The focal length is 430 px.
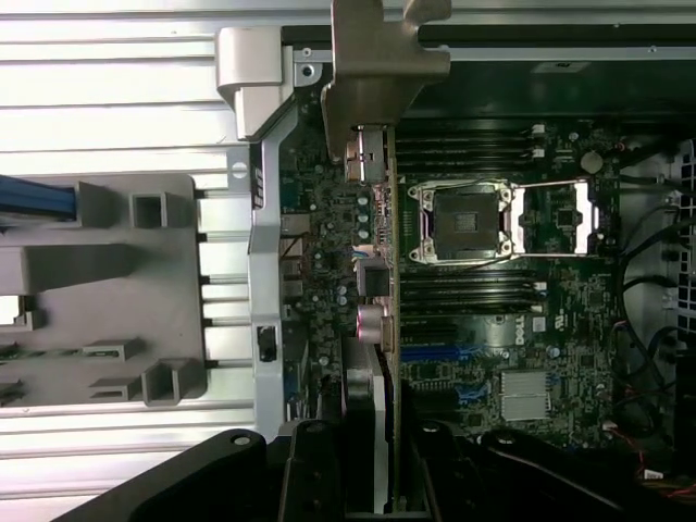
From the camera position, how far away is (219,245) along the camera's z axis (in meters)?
0.39

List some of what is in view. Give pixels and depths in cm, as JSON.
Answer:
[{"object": "metal-framed CPU socket", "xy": [463, 223], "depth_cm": 37.9}]

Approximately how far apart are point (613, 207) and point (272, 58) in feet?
1.08

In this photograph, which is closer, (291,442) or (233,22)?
(291,442)

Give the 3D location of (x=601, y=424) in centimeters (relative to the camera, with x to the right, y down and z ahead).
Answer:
(23.9, 14.9, 39.7)

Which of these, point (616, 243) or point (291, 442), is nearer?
point (291, 442)

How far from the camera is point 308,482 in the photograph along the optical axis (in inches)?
3.24

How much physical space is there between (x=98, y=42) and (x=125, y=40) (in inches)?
0.96

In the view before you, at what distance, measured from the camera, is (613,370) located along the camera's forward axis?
1.288ft

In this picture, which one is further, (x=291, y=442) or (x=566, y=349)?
(x=566, y=349)

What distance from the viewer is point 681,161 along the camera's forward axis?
15.36 inches

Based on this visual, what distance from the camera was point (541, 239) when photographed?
383 mm

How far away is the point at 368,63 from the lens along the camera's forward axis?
0.320 ft

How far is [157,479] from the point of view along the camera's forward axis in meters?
0.08

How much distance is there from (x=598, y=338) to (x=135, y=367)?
42.8 cm

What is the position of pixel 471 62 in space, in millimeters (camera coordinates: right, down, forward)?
(68, -111, 232)

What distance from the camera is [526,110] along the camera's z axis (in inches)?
13.91

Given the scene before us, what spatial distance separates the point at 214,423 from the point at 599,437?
0.36 metres
